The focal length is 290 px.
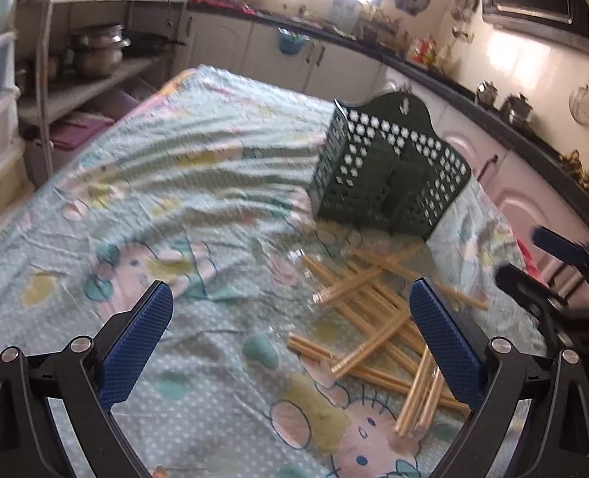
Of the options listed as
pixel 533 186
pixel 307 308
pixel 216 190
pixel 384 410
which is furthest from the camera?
pixel 533 186

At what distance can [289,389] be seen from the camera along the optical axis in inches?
7.18

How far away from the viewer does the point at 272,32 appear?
1.363m

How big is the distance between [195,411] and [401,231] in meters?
0.313

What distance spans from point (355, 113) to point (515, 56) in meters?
1.582

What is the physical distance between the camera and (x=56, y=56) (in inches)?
24.83

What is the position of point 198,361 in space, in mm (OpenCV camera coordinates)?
(-65, 86, 181)

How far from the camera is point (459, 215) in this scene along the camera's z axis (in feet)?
1.523

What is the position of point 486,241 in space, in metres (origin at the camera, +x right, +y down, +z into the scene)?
(0.337, 0.014, 0.433)

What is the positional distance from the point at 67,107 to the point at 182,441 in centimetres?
93.5

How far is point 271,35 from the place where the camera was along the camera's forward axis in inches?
53.93

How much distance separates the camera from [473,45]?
1.344 meters

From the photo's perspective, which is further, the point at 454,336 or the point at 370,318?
the point at 370,318

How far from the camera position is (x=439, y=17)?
160.6 cm

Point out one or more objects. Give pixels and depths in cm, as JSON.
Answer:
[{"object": "dark green perforated utensil basket", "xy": [387, 179], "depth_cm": 30.4}, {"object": "cloth-covered table", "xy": [174, 208], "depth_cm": 27.5}]

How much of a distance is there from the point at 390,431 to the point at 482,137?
885mm

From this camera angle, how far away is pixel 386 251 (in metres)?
0.327

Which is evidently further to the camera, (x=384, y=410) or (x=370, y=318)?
(x=370, y=318)
